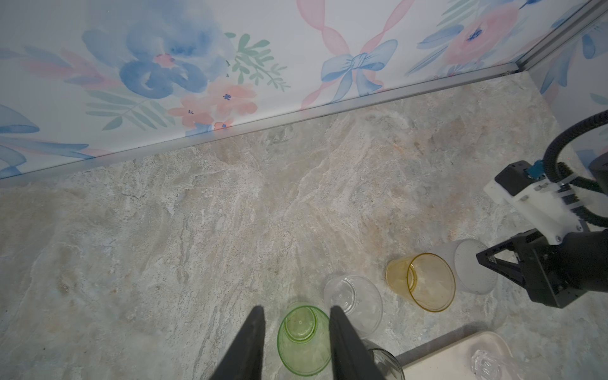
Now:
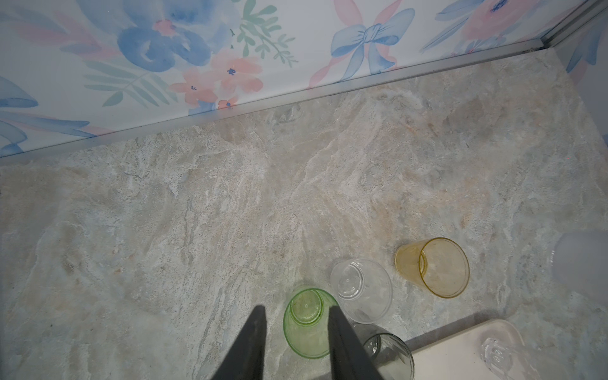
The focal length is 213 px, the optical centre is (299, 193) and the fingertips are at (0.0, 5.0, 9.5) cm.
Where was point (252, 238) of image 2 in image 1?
[247, 256]
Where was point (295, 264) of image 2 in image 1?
[289, 281]
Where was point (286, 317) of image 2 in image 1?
[280, 334]
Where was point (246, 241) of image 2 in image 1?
[241, 259]
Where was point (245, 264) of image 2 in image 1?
[240, 281]
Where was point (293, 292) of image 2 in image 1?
[287, 308]
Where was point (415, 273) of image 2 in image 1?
[404, 288]
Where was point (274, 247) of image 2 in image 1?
[268, 264]
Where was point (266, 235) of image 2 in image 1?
[260, 253]
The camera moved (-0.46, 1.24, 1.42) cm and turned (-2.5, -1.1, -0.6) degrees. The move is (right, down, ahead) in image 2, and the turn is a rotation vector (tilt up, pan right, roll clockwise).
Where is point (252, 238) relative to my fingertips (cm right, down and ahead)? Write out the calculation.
Same point in image 1: (247, 256)
Lens distortion: small
Corrected for the turn = (247, 256) rotated by (2.5, 1.1, 0.6) degrees = (251, 245)
Parallax in y = 245 − 238 = 7 px, too small to triangulate
Estimated depth ≈ 34.4 cm
Right of the camera ≈ -7.6 cm
Down from the camera ≈ 6.8 cm
From the fingertips = (right, down, depth) − fingertips = (-7.6, 6.8, 34.4) − (0.0, 5.0, 9.5) = (-7.6, 1.8, 24.9) cm
Between the fingers? no
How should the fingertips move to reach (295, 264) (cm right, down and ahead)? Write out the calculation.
Same point in image 1: (289, 281)
Lens distortion: small
Corrected for the turn = (289, 281) rotated by (2.5, 1.1, 0.6) degrees = (292, 270)
Parallax in y = 270 − 264 = 6 px, too small to triangulate
Estimated depth ≈ 34.2 cm
Right of the camera ≈ -0.7 cm
Down from the camera ≈ 10.7 cm
From the fingertips = (right, down, depth) − fingertips = (-0.7, 10.7, 34.2) − (0.0, 5.0, 9.5) = (-0.7, 5.7, 24.7) cm
Between the fingers? no
